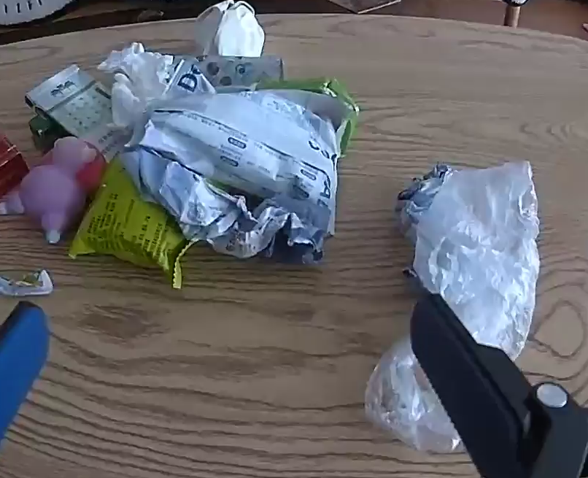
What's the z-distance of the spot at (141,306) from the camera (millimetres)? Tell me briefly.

It's roughly 245 mm from the lens.

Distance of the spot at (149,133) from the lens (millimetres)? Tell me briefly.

Roughly 232 mm from the viewpoint.

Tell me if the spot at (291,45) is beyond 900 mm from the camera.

No.

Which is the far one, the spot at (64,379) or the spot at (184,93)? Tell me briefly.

It's the spot at (184,93).

